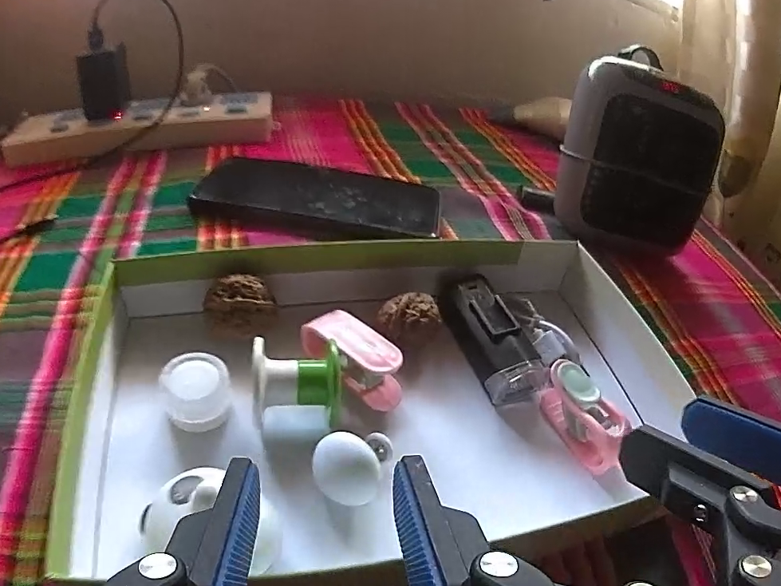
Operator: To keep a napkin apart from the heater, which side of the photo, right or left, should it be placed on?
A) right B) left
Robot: B
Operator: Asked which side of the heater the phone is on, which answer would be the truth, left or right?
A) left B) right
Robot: A
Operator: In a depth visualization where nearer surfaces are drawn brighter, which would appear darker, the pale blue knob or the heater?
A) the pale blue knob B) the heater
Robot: B
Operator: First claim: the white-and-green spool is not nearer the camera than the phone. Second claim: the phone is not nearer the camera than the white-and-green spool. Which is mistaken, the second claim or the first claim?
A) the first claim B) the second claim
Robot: A
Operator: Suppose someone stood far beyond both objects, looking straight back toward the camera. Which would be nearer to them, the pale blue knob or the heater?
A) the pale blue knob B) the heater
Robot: B
